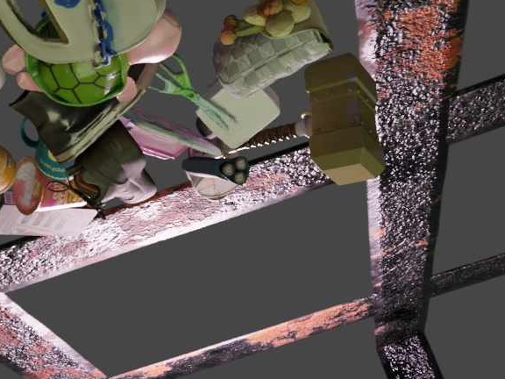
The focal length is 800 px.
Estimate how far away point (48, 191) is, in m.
1.306
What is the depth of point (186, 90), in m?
1.205
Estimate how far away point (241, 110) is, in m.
1.235
